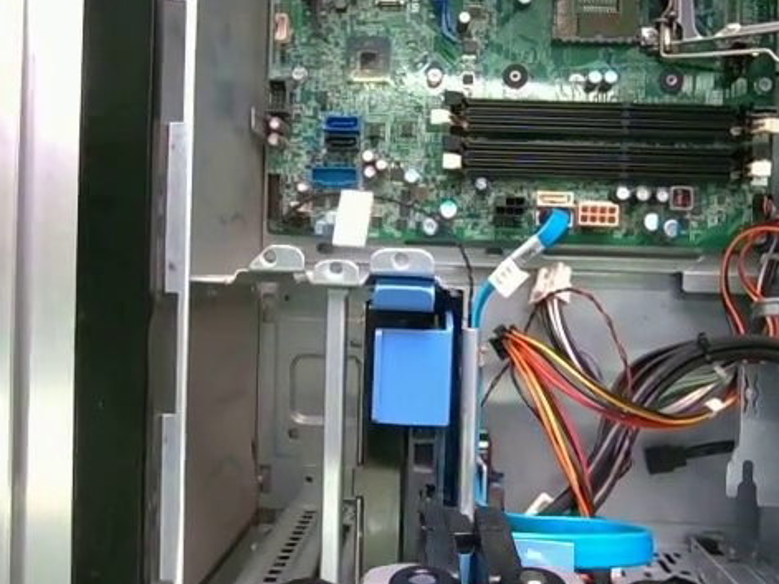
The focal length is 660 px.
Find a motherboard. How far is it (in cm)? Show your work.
Pixel: (475, 71)
Edges: (270, 63), (774, 63)
Size in pixels = 774 − 270 = 504 px
True size ≈ 24.6 cm
Distance from the camera = focal length × true size / size in pixels = 660 × 24.6 / 504 = 32.2 cm
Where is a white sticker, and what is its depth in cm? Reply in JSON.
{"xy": [358, 204], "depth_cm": 26.5}
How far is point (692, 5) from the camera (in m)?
0.309
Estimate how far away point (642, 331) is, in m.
0.330
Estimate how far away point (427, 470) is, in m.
0.186
